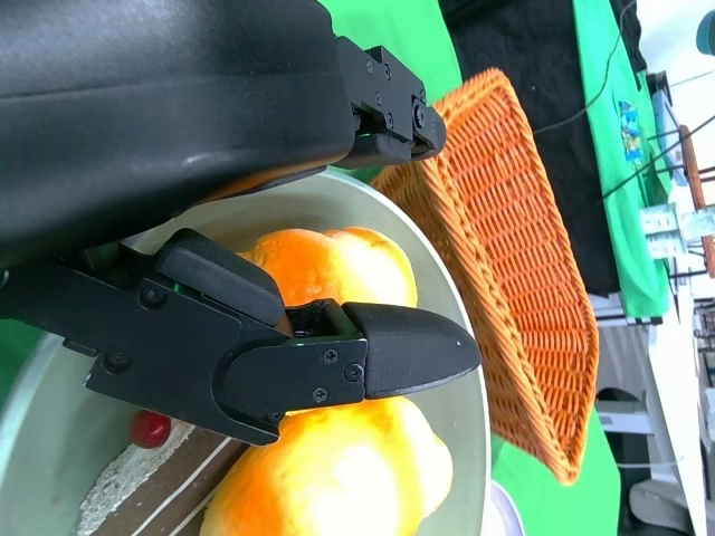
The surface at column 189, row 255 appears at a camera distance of 7.3 cm.
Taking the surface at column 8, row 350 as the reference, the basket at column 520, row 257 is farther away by 26.8 cm.
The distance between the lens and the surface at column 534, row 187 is 39.8 cm.
